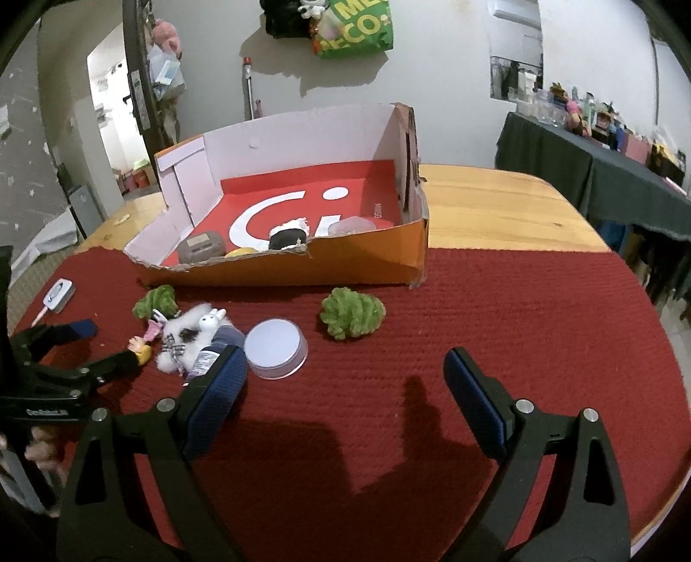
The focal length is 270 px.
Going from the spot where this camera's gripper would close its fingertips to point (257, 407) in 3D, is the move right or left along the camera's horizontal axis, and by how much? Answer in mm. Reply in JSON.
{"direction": "left", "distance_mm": 47}

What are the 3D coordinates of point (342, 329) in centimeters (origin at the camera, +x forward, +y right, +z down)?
(14.7, -0.1, 3.0)

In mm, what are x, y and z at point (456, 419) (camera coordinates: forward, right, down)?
(109, 56, 71)

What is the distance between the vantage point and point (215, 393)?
0.254 ft

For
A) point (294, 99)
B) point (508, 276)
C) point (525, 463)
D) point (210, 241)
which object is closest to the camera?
point (525, 463)

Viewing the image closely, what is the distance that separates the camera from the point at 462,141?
987 mm

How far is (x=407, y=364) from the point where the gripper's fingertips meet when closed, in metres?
0.037

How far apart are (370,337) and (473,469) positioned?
0.310 ft

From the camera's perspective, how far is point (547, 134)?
0.576m

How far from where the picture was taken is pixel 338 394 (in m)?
0.128

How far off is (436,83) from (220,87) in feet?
3.283

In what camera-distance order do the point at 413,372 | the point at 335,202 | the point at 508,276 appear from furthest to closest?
the point at 335,202, the point at 508,276, the point at 413,372

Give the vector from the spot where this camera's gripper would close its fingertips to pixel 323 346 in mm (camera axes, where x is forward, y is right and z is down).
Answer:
(22, -13, 4)

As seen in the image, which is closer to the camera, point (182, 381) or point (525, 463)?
point (525, 463)

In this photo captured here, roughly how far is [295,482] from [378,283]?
135 mm

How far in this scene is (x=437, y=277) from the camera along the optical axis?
0.609 ft

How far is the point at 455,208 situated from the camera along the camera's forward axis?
26.8cm

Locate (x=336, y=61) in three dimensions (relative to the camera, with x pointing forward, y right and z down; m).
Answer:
(0.849, -0.030, -0.896)

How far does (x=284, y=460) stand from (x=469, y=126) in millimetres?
1255

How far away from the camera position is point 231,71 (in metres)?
0.902

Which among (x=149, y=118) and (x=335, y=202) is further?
(x=149, y=118)

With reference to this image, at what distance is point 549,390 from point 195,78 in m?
1.606

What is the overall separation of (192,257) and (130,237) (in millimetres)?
254

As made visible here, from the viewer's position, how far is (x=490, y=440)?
0.198ft

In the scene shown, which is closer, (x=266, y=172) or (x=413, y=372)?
(x=413, y=372)

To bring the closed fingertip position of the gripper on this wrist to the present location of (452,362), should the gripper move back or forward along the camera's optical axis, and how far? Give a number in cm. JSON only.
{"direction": "back", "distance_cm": 3.3}

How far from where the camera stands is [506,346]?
0.135 meters
